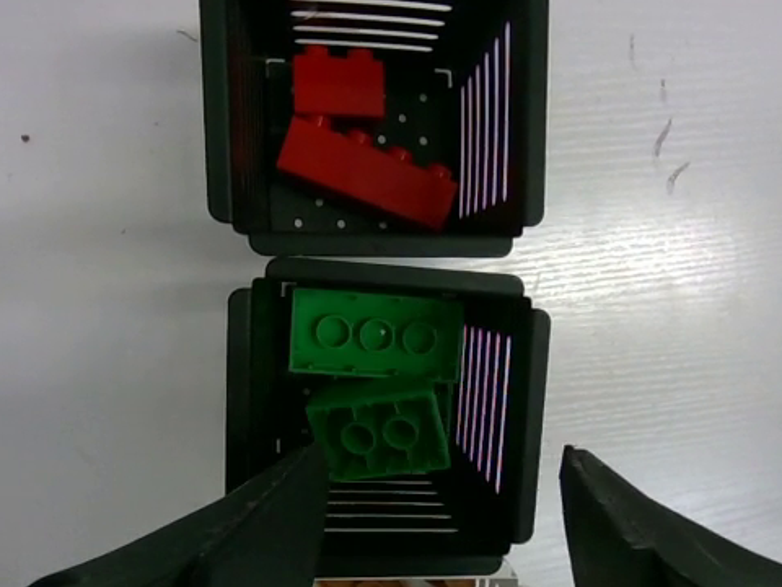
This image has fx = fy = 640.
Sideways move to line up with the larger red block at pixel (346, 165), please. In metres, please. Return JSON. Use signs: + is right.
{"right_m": -0.037}
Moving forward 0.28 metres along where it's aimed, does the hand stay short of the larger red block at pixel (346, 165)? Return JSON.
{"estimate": false}
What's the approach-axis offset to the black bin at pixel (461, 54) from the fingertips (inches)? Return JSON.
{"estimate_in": 6.4}
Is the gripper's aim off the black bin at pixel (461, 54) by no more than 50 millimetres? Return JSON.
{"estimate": true}
